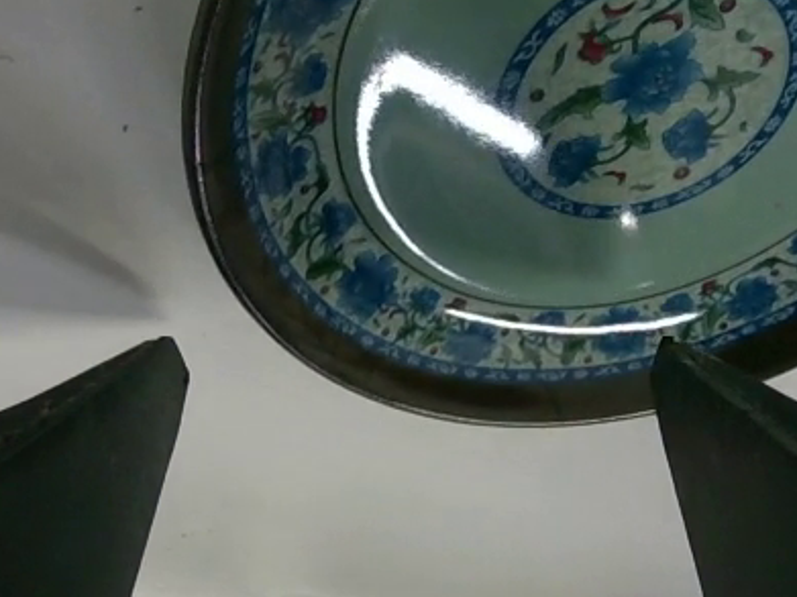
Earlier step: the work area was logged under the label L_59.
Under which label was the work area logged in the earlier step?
The work area was logged under the label L_59.
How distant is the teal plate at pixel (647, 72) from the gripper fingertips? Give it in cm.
6
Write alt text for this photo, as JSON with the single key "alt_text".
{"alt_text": "A shiny pale green dish with blue flowers and a dark rim on a white surface, seen between two dark gripper fingers."}
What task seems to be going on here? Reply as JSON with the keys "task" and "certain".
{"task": "possibly reaching for a dish with a gripper", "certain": false}
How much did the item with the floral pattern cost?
Can't tell from the photo.
